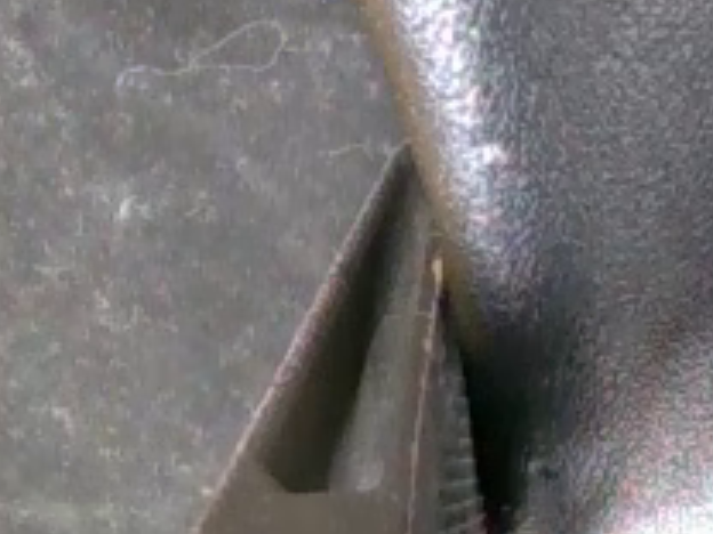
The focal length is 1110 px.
Query: Estimate the distance from the camera to the spot at pixel (x=303, y=152).
Result: Roughly 5.5 in
Query: How far away from the viewer does the spot at pixel (x=509, y=395) sit?
Result: Roughly 3.8 in
Query: The spot at pixel (x=365, y=433) or the spot at pixel (x=183, y=11): which one is farther away from the camera?
Result: The spot at pixel (x=183, y=11)
Query: How far is the spot at pixel (x=310, y=258) away from the spot at pixel (x=183, y=11)?
Result: Roughly 1.4 in
Query: Can you tell me whether the spot at pixel (x=395, y=213) or the spot at pixel (x=310, y=258) is closer to the camera?
Result: The spot at pixel (x=395, y=213)
Query: please estimate depth for the spot at pixel (x=197, y=237)
Result: Roughly 6.0 in
Query: how far is the spot at pixel (x=509, y=395) from the spot at pixel (x=197, y=237) in real life
Result: Roughly 2.6 in
Query: Calculate the distance from the spot at pixel (x=303, y=152) to the spot at pixel (x=395, y=213).
Result: Roughly 1.5 in
